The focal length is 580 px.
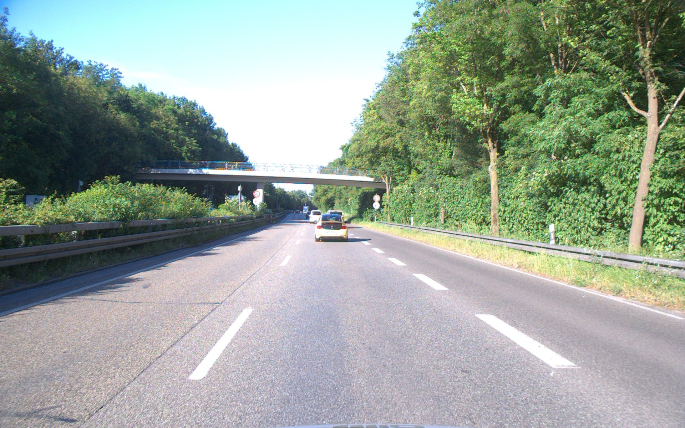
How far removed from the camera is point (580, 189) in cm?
1939

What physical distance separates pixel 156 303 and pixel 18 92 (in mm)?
37180

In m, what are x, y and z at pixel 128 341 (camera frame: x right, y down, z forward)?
(-2.67, 1.51, 7.01)

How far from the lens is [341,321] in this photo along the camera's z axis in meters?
8.43

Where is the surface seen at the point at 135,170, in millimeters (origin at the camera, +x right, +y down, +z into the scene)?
(-26874, -4815, 72710)

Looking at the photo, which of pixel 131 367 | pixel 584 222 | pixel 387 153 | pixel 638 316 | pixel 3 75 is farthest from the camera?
pixel 387 153

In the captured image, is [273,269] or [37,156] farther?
[37,156]

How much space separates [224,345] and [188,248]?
1874cm

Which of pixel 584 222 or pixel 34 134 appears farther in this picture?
pixel 34 134

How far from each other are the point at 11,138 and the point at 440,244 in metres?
31.9

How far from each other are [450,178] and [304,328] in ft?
111

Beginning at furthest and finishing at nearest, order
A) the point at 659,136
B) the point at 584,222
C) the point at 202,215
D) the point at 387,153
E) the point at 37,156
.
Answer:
the point at 387,153, the point at 37,156, the point at 202,215, the point at 584,222, the point at 659,136

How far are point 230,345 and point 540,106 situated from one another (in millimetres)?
17537

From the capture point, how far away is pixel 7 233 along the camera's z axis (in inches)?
446

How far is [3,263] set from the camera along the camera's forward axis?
10.8 m

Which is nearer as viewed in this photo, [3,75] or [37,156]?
[3,75]

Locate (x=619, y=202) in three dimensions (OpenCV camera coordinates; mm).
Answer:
(8428, -247, 17858)

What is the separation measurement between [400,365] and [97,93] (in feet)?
209

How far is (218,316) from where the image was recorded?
8.79m

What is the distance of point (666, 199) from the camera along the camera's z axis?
16.1 meters

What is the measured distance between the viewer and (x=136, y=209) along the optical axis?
821 inches

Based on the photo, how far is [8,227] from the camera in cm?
1252

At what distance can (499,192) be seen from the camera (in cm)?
2876
